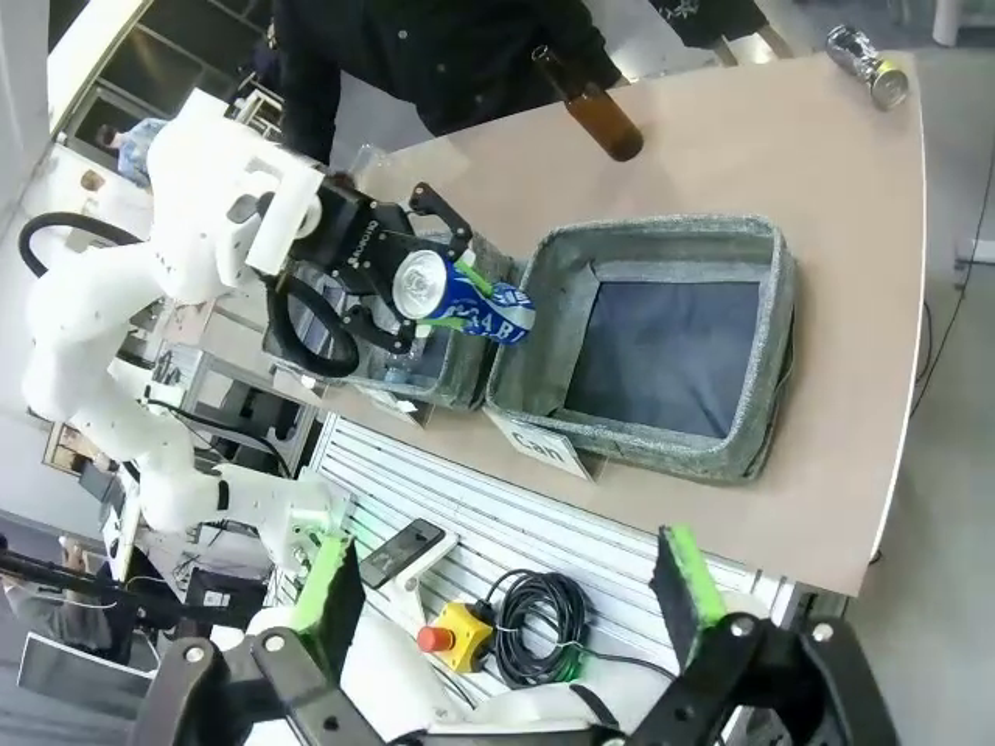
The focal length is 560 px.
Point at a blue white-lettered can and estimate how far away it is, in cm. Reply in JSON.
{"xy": [437, 291], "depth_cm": 40.9}
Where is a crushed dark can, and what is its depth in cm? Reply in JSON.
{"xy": [851, 50], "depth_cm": 45.4}
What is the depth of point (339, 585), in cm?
12.3
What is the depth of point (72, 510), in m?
4.682
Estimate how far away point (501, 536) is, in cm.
80.4
